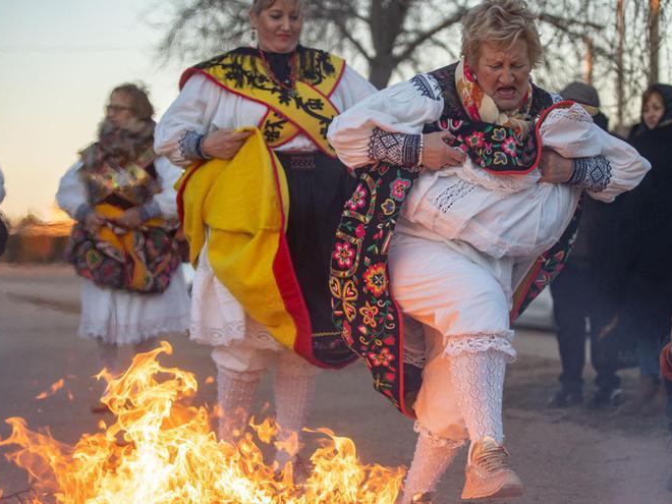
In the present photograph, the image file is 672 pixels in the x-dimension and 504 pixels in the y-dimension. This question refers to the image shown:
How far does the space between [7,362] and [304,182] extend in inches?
205

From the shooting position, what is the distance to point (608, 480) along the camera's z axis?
5.39 m

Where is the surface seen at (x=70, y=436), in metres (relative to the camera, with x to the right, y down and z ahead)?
(-1.40, 0.97, 6.21)

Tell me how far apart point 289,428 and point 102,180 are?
7.59ft

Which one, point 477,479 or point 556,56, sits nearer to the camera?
point 477,479

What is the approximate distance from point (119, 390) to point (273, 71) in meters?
1.51

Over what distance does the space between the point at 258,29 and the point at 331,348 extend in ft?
4.63

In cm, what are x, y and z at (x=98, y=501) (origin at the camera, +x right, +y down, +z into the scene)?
(-82, 86, 408)

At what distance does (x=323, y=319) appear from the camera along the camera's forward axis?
4.91 metres

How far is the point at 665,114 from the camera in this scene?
705 cm

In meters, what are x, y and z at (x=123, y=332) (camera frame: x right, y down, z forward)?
(-1.23, 0.47, 6.82)

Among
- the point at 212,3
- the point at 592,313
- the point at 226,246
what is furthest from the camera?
the point at 212,3

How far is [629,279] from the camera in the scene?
282 inches

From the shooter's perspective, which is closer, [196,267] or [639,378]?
[196,267]

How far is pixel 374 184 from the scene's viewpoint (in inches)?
164

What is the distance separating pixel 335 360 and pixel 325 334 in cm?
16

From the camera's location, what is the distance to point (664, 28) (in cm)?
690

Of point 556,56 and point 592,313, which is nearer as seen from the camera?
point 592,313

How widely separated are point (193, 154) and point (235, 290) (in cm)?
61

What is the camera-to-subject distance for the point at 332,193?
4.99m

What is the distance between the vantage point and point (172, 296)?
707 centimetres

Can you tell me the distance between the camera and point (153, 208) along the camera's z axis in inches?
267

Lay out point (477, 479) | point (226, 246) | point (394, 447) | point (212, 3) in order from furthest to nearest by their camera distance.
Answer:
point (212, 3) → point (394, 447) → point (226, 246) → point (477, 479)
